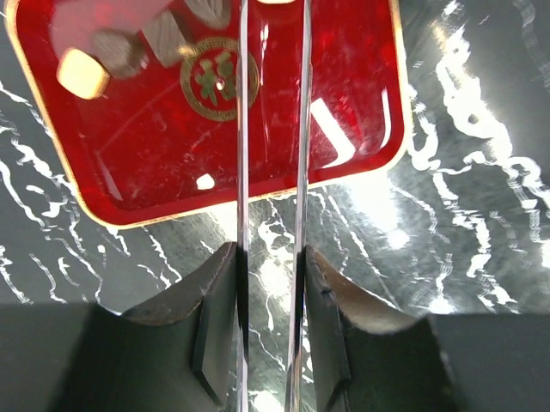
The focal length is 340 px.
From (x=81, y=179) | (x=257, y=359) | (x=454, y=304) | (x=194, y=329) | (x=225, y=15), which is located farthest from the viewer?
(x=257, y=359)

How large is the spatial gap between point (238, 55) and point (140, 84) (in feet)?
0.24

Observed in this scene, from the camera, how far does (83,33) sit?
226 mm

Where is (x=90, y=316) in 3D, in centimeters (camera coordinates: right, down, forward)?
(-2.0, 1.2, 3.6)

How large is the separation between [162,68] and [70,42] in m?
0.07

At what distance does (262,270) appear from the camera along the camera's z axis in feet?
0.91

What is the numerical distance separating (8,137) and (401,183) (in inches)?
11.82

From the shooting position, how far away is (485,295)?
0.28 metres

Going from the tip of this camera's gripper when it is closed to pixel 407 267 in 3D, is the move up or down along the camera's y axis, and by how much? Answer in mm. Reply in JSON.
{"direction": "down", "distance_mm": 28}

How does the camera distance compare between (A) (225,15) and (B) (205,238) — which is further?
(B) (205,238)

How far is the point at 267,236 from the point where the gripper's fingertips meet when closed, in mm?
119

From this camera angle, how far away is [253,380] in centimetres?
31.0

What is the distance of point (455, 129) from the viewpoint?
241 mm

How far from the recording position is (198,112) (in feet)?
0.79

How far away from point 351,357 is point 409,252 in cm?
22.7

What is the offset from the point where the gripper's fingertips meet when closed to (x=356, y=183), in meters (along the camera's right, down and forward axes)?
(0.062, -0.039, 0.105)

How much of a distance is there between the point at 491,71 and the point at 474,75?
12 millimetres

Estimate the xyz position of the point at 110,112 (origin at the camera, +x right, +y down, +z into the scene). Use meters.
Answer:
(-0.121, -0.070, 0.242)

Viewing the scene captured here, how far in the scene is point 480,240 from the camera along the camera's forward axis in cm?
26.5

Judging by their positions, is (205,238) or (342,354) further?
(205,238)

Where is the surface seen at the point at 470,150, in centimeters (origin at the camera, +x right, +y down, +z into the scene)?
(14.3, -4.3, 24.5)

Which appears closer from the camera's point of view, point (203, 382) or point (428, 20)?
point (203, 382)

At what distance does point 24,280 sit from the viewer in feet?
0.94

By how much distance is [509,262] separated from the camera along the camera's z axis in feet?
0.89

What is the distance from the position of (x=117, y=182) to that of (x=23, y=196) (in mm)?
80

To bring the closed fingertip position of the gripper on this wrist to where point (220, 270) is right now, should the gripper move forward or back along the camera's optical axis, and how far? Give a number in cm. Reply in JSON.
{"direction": "back", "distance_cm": 4.1}

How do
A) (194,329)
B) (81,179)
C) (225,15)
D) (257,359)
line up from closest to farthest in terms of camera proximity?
(194,329) < (225,15) < (81,179) < (257,359)
